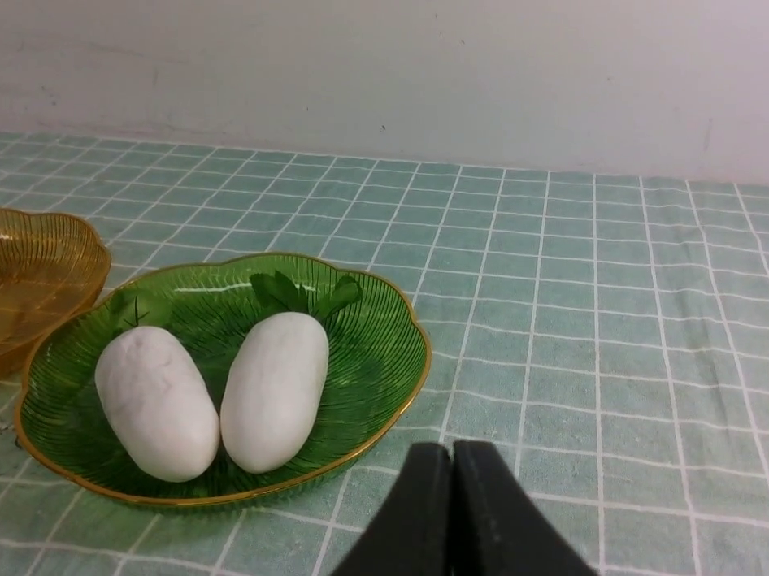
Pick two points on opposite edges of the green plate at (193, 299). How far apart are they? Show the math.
Actual size ≈ 24.6 cm
Edges: (16, 413), (430, 354)
Size in the image = √((430 - 16)² + (413 - 354)²) = 418 px
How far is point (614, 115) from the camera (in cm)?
76.6
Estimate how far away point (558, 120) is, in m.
0.781
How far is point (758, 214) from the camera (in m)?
0.713
